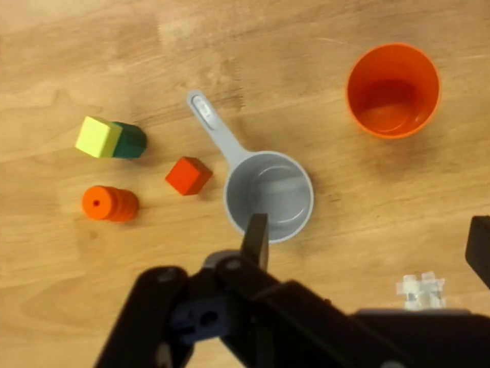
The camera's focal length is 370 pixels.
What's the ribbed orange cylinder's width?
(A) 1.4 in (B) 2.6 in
(A) 1.4 in
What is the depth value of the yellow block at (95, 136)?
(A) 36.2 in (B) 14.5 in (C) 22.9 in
(B) 14.5 in
